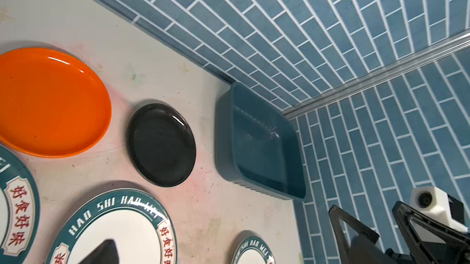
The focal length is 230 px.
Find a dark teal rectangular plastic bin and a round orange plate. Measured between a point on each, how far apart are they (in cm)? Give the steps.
Dark teal rectangular plastic bin: at (258, 145), depth ≈ 72.0 cm
Round orange plate: at (43, 100), depth ≈ 32.4 cm
Gap in the image plane ≈ 35.5 cm
Depth gap = 72.0 − 32.4 = 39.6 cm
Straight-line distance = √(gap in the image plane² + depth gap²) = √(35.5² + 39.6²) = 53.2 cm
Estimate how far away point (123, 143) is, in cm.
39.6
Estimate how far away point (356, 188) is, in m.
0.72
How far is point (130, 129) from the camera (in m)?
0.40
